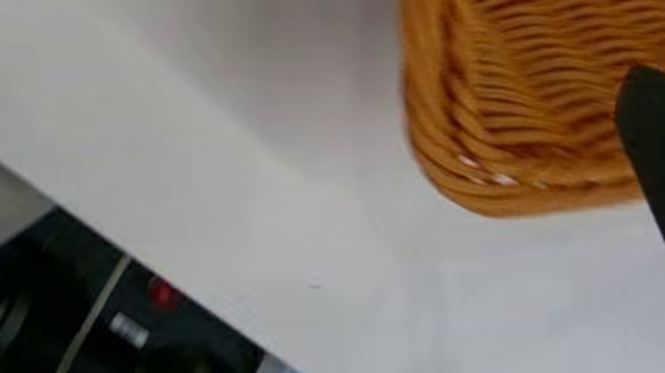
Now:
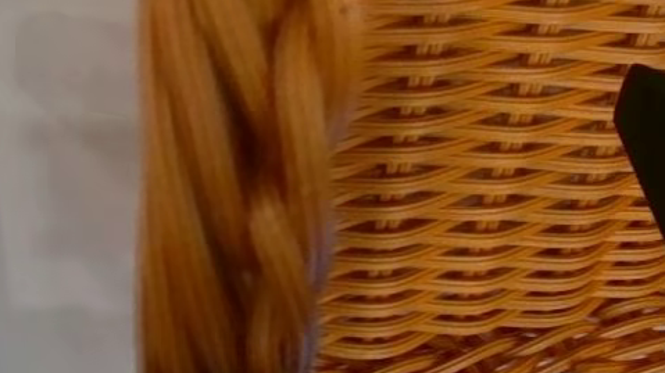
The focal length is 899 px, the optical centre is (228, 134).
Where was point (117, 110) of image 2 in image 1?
out of view
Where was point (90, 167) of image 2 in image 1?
out of view
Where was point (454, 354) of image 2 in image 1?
out of view
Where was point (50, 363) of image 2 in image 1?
out of view
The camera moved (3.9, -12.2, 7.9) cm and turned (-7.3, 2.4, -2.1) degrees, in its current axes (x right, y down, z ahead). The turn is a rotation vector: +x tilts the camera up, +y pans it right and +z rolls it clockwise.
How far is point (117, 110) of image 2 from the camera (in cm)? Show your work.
In image 1: out of view, so can't triangulate
Estimated depth ≈ 14.8 cm
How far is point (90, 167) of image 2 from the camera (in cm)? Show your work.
In image 1: out of view, so can't triangulate
Estimated depth ≈ 15.1 cm
